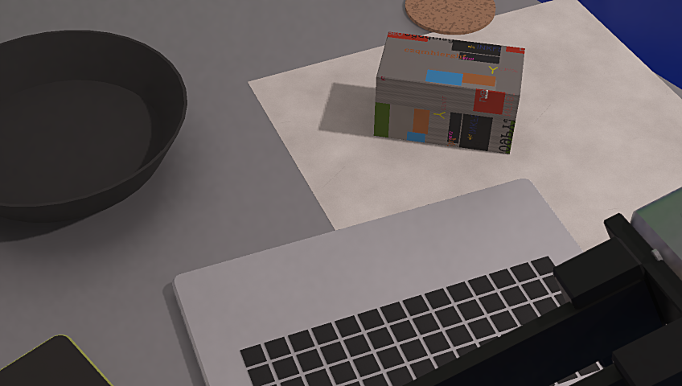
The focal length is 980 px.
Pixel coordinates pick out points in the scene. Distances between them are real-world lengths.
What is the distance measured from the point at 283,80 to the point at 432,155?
0.583 ft

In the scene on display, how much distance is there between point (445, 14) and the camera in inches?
41.48

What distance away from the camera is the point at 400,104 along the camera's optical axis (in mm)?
888

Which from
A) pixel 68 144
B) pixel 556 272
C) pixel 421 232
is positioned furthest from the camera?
pixel 68 144

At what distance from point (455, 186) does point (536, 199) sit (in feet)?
0.238

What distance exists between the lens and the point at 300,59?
1004 millimetres

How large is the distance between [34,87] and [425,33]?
402 mm

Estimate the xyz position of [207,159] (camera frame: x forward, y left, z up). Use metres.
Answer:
(0.899, 0.123, 0.031)

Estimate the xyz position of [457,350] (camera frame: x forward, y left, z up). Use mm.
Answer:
(736, -87, -118)

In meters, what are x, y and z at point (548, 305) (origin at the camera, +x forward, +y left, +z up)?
(0.767, -0.162, -0.088)

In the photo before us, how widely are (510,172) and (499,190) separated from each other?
41 millimetres

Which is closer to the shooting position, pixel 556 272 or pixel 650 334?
pixel 650 334

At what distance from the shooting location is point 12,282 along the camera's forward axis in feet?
2.611

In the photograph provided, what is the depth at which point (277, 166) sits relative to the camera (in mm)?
893

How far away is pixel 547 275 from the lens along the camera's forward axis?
0.789 meters

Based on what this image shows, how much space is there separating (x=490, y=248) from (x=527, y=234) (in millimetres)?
37

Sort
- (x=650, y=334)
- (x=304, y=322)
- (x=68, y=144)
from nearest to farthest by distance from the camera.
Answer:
(x=650, y=334)
(x=304, y=322)
(x=68, y=144)

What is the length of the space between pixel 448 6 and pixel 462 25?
0.037 meters

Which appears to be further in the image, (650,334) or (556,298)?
(556,298)

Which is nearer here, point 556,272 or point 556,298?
point 556,272

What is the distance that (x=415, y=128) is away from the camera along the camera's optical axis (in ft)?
2.968

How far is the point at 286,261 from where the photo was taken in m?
0.797

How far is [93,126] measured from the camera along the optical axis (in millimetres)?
923
